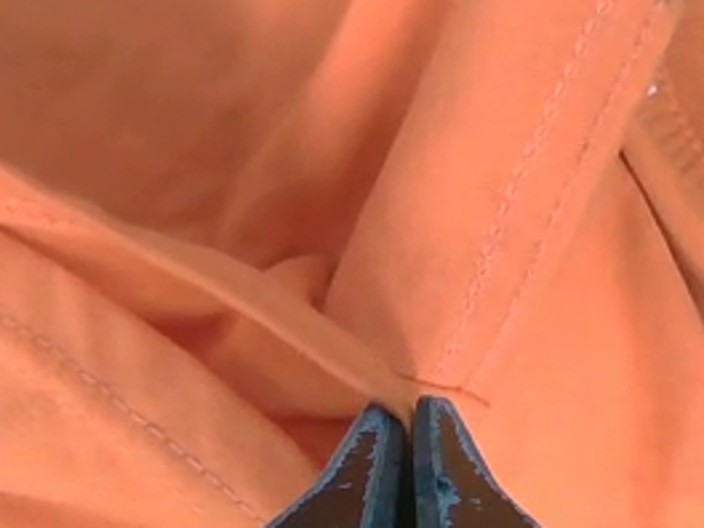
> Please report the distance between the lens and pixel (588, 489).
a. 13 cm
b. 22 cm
b
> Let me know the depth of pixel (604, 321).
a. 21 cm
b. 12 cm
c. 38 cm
a
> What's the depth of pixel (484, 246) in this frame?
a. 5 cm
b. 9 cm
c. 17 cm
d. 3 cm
c
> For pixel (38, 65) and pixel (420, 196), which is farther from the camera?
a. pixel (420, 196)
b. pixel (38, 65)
b
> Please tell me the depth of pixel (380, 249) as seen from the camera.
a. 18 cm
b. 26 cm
a
